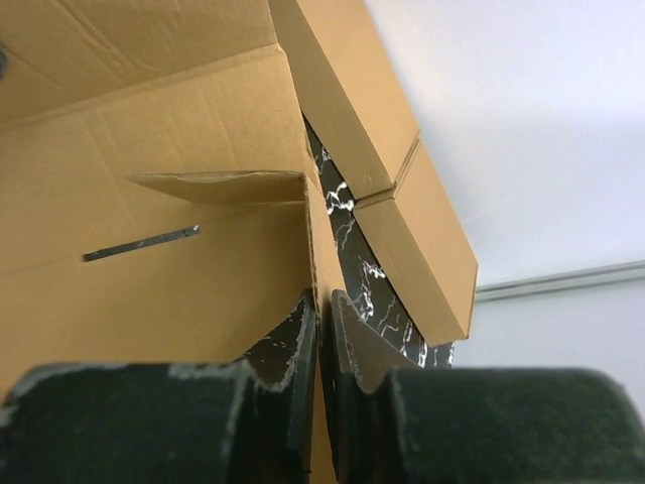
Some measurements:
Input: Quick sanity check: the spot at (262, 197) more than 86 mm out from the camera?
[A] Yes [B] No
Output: [A] Yes
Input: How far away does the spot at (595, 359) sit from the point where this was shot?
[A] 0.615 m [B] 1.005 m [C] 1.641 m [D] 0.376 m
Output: [A] 0.615 m
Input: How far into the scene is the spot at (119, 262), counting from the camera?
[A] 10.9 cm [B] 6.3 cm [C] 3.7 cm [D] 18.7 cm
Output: [D] 18.7 cm
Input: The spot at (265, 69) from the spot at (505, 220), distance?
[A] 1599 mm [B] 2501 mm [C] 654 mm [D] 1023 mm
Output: [C] 654 mm
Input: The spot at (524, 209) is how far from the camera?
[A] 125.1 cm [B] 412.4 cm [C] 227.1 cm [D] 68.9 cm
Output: [D] 68.9 cm
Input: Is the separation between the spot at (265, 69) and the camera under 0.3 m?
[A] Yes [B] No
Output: [A] Yes
